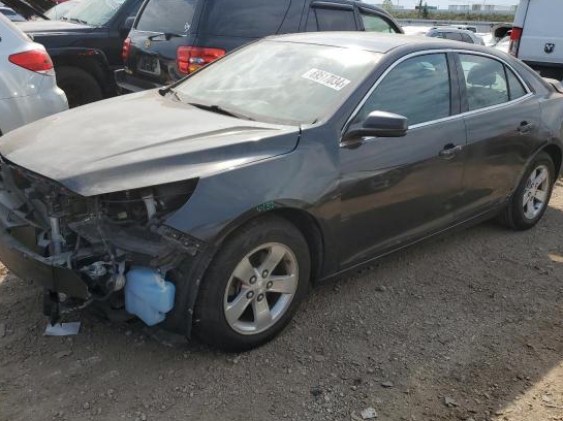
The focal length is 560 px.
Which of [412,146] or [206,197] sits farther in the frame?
[412,146]

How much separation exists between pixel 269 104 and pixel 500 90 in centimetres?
207

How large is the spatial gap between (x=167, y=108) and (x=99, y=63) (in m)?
4.11

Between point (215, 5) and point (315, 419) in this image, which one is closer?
point (315, 419)

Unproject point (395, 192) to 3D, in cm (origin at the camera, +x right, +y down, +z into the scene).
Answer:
(70, -11, 345)

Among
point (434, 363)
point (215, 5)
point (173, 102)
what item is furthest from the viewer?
point (215, 5)

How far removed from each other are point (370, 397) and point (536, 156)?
2943 mm

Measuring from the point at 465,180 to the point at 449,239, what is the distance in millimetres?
904

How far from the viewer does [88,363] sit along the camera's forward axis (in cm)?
287

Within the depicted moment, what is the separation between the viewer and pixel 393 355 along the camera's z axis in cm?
309

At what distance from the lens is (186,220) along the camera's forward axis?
2.56 meters

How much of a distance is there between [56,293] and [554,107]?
4.24 metres

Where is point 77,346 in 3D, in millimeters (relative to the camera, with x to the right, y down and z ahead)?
(-1077, 719, 3004)

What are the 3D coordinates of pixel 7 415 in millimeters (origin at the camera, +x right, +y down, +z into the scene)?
(-1208, 905, 2514)

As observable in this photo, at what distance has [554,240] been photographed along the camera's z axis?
15.9ft

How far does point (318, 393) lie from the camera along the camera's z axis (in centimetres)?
275

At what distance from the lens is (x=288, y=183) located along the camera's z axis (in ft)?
9.45

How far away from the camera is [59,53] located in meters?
6.90

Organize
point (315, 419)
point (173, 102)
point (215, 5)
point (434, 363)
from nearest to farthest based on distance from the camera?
point (315, 419), point (434, 363), point (173, 102), point (215, 5)

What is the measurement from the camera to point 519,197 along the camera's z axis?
4722mm

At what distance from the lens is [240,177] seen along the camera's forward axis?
8.94 feet

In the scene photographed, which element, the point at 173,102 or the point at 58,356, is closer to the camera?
the point at 58,356

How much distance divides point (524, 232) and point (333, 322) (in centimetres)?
251
